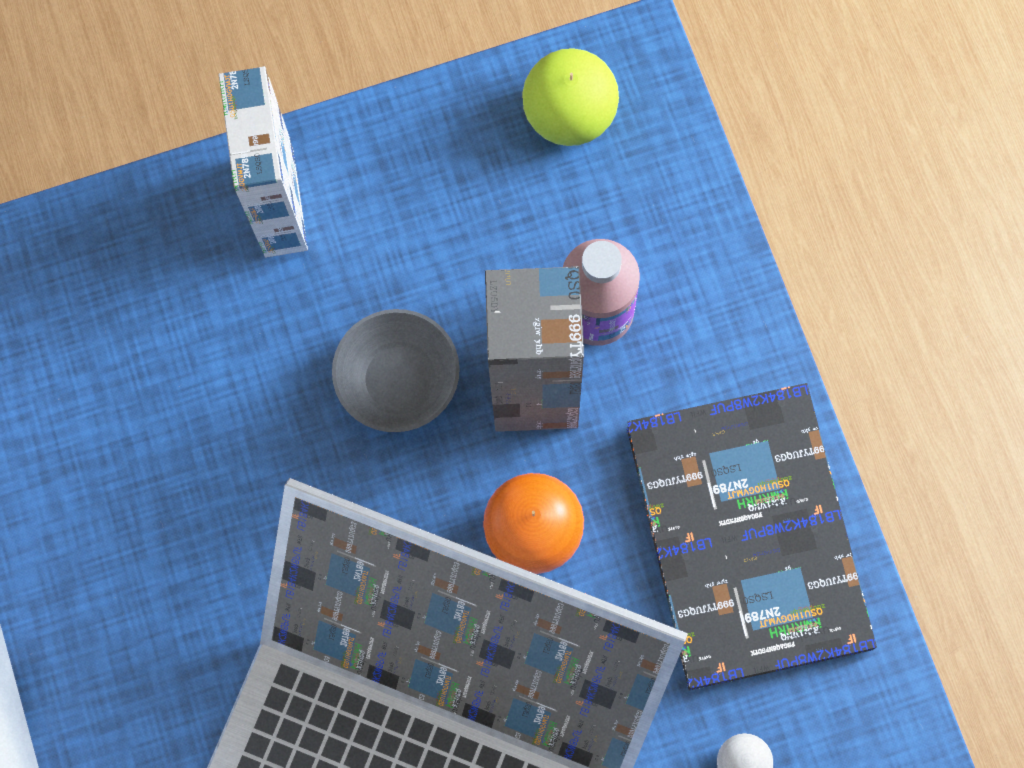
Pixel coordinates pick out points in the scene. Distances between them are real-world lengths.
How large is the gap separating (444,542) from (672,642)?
176 mm

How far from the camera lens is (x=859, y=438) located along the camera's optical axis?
85.55 inches

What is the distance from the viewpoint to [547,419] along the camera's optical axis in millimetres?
1505

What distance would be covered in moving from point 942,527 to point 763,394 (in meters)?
0.703

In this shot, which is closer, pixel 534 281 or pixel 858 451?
pixel 534 281

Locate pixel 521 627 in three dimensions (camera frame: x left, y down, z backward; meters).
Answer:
(-0.007, 0.177, -1.372)

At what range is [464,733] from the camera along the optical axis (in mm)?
1466

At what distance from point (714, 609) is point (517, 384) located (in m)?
0.249

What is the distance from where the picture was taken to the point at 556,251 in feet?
5.178

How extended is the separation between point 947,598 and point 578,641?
34.81 inches

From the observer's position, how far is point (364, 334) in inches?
60.72

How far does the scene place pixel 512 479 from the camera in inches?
58.11

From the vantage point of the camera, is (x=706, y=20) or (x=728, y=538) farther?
(x=706, y=20)

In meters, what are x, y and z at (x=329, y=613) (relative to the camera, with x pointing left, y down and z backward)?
(0.139, 0.175, -1.434)

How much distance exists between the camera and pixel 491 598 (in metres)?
1.362

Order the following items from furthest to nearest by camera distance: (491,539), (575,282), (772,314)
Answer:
(772,314) > (491,539) > (575,282)

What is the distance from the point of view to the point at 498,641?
139.0 centimetres
